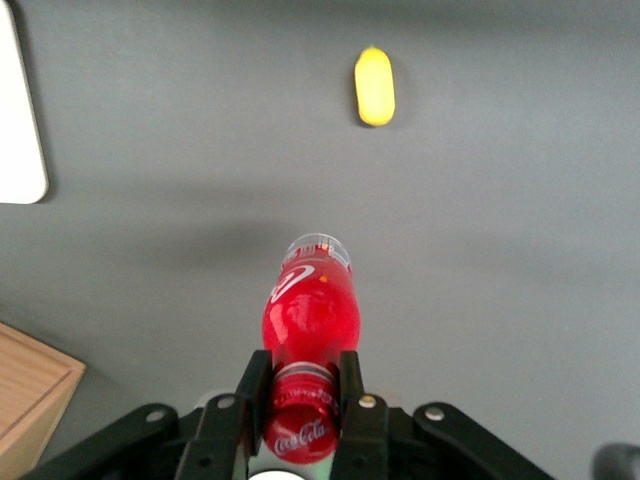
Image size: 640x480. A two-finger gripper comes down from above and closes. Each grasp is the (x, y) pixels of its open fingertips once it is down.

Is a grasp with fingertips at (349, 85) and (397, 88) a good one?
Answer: Yes

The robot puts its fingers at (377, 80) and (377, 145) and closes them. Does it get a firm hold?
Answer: No

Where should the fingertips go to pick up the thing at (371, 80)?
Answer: [[347, 92], [398, 84]]

